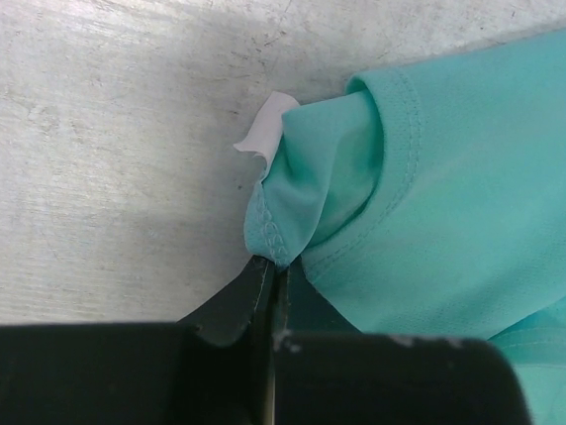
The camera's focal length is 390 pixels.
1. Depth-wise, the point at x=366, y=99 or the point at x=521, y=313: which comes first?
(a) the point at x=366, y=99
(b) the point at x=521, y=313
a
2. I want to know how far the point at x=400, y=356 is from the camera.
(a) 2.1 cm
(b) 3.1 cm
b
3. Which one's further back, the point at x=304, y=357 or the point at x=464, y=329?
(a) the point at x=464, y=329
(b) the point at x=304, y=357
a
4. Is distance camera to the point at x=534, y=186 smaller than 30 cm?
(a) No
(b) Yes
b
